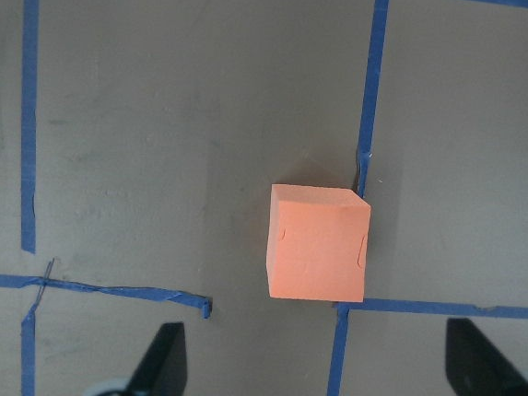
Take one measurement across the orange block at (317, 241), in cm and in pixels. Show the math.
True span: about 7.6 cm
Edge pixels: (313, 299), (321, 188)
Span in the image = sqrt((321 - 313)^2 + (299 - 188)^2) = 111 px
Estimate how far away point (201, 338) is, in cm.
33.1
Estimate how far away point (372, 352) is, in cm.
34.2
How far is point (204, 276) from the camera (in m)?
0.32
